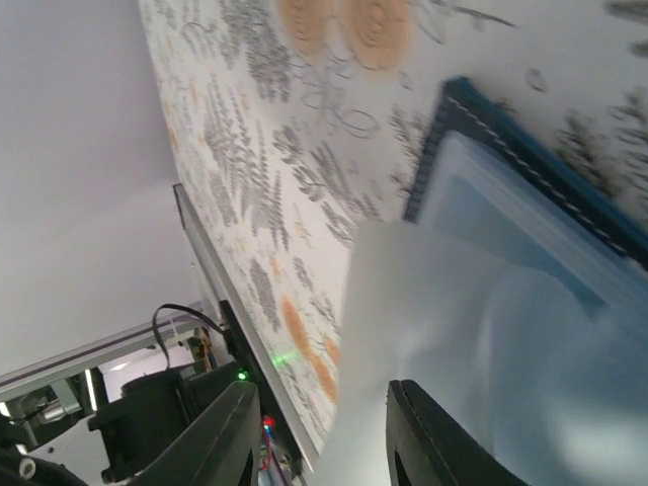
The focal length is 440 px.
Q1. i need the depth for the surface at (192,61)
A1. 295 millimetres

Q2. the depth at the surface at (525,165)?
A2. 83 millimetres

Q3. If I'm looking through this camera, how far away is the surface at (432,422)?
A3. 70 millimetres

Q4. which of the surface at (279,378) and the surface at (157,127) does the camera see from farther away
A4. The surface at (157,127)

